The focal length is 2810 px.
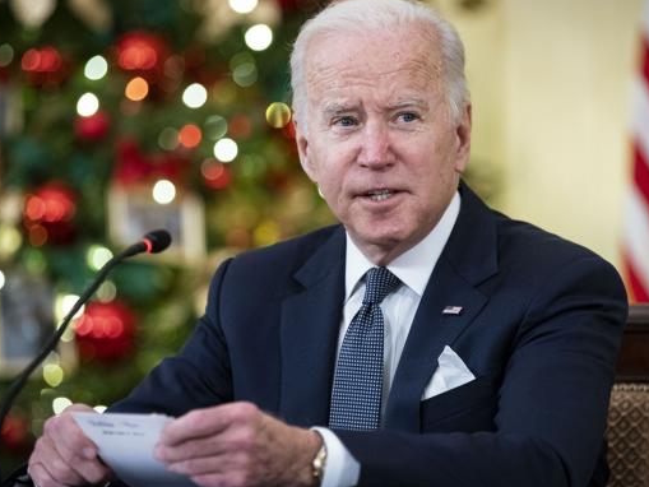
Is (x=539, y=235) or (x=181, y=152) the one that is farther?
(x=181, y=152)

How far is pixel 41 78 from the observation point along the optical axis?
33.0ft

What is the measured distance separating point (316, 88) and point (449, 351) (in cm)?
51

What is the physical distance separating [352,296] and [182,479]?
3.98 feet

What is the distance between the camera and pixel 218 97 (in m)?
9.99

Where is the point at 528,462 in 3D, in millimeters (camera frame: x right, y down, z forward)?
(262, 281, 3608)

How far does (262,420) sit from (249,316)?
164cm

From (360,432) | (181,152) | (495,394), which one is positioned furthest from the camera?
(181,152)

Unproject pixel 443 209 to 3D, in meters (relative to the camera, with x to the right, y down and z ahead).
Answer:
(0.20, -0.06, 4.63)

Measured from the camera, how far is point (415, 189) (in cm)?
442

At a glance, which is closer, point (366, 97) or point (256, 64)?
point (366, 97)

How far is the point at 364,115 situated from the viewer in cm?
440

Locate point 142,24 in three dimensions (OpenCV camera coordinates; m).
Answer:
(-0.65, -0.77, 9.97)

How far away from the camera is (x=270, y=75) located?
9915 millimetres

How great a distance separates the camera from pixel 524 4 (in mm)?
11754

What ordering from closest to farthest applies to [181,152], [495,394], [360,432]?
[360,432] → [495,394] → [181,152]

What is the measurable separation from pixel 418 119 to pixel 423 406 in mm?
479

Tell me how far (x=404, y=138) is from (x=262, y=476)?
1225mm

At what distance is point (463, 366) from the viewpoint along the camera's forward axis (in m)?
4.24

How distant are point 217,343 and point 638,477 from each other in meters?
0.78

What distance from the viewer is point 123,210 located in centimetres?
970

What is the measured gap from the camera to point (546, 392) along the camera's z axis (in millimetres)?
3906
